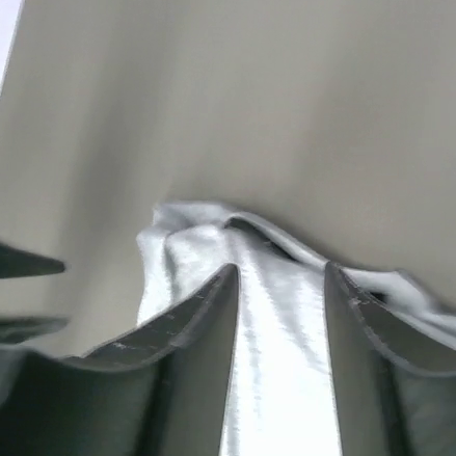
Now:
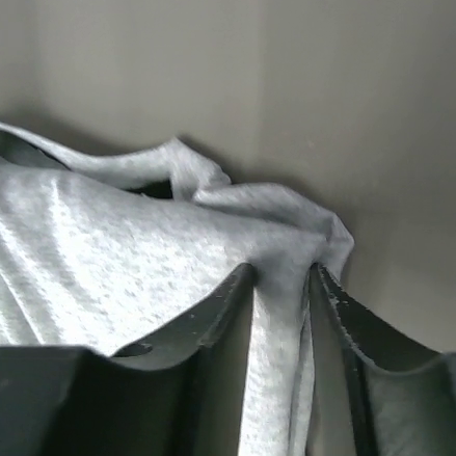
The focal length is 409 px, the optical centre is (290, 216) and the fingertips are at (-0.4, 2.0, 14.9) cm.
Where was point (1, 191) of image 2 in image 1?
[266, 270]
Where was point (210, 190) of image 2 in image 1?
[431, 312]
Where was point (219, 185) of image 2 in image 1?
[436, 311]
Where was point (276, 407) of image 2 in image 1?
out of view
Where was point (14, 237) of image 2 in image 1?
[272, 304]
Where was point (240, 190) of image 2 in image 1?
[453, 319]
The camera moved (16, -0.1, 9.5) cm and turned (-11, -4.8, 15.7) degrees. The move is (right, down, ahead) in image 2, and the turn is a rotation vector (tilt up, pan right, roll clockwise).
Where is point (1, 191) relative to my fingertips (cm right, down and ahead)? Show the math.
In image 1: (266, 270)
Lens distortion: small
With the camera's turn undone = (266, 270) rotated by (11, 4.8, -15.7) degrees = (305, 192)
Parallax in x = 305 - 1 = 304 px
Pixels from centre = 305 - 290 = 15 px
Depth = (focal length × move right - pixels from centre × move ahead) / parallax = (409 × 16 - 15 × 9.5) / 304 = (6544 - 142.5) / 304 = 6401.5 / 304 = 21.1 cm
Right of the camera ≈ -15.2 cm
Down from the camera ≈ -1.3 cm
Offset = (right, down, depth) - fingertips = (-15.2, -1.3, 21.1) - (-0.4, 2.0, 14.9) = (-14.8, -3.3, 6.2) cm
Is that point where the fingertips would close? no
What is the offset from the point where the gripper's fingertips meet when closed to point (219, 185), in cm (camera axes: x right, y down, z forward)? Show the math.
In image 1: (436, 311)
Lens distortion: small
With the camera's turn undone = (436, 311) rotated by (11, 4.8, -15.7) degrees = (483, 185)
Parallax in x = 483 - 219 = 264 px
Pixels from centre = 483 - 290 = 193 px
Depth = (focal length × move right - pixels from centre × move ahead) / parallax = (409 × 16 - 193 × 9.5) / 264 = (6544 - 1833.5) / 264 = 4710.5 / 264 = 17.8 cm
Right of the camera = (x - centre x) × depth / focal length = (219 - 290) × 17.8 / 409 = -3.1 cm
Down from the camera = (y - centre y) × depth / focal length = (185 - 216) × 17.8 / 409 = -1.3 cm
Offset = (right, down, depth) - fingertips = (-3.1, -1.3, 17.8) - (-0.4, 2.0, 14.9) = (-2.7, -3.3, 2.9) cm
Is that point where the fingertips would close? no
